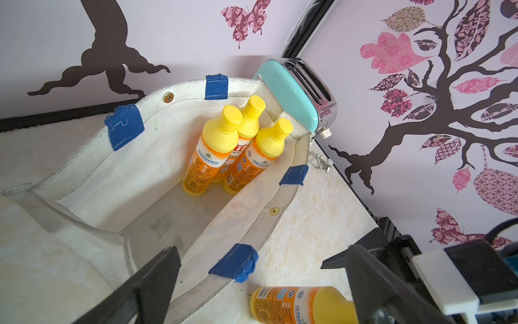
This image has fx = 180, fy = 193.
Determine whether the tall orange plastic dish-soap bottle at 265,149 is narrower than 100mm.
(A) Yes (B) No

(A) Yes

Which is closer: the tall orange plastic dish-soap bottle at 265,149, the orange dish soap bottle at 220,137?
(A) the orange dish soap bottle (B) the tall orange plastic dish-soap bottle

(A) the orange dish soap bottle

